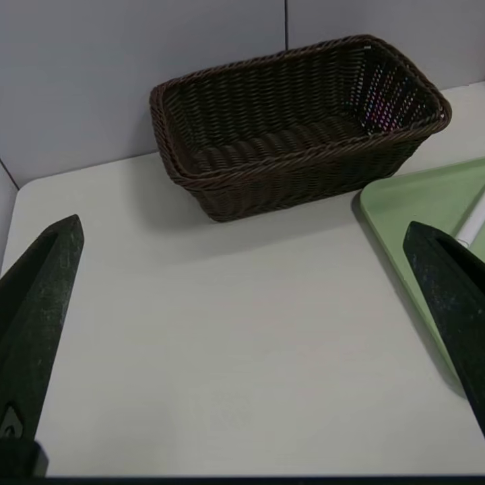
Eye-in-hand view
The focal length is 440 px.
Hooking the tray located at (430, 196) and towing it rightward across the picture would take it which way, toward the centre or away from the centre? away from the centre
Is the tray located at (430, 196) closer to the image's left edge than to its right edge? no
